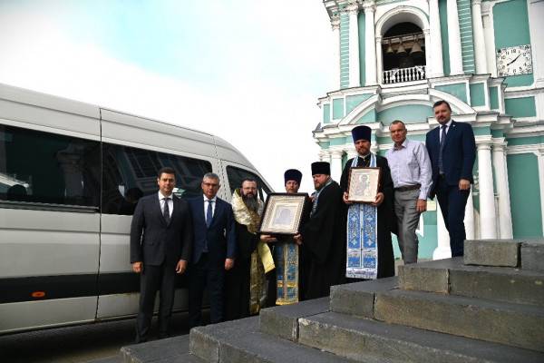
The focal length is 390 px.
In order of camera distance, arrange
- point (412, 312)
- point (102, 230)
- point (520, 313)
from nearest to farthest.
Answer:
point (520, 313) → point (412, 312) → point (102, 230)

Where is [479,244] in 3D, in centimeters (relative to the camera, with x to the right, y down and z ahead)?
(167, 51, 313)

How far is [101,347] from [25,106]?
9.03 feet

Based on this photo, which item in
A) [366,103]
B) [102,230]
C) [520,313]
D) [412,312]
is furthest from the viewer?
[366,103]

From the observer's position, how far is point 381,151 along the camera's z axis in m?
15.3

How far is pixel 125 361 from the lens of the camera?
3031 mm

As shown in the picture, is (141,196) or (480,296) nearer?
(480,296)

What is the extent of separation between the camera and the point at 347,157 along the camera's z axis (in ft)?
51.9

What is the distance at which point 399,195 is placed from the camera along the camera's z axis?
4.45m

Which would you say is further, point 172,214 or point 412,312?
point 172,214

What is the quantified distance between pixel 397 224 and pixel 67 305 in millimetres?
3524

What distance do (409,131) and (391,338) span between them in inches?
532

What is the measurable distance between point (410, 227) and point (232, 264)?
204 centimetres

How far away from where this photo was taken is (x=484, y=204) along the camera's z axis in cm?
1362

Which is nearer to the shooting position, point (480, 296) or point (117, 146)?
point (480, 296)

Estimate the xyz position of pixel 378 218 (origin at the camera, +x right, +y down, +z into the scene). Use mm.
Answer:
(1190, 410, 4324)

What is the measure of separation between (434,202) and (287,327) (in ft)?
41.5

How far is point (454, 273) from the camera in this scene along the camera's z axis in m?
2.82

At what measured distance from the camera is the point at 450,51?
15352mm

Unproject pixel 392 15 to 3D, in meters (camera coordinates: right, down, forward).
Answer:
(5.12, -7.05, 16.50)

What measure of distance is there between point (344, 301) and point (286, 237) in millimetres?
1762

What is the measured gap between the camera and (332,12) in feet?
58.7

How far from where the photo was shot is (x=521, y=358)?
6.37 feet
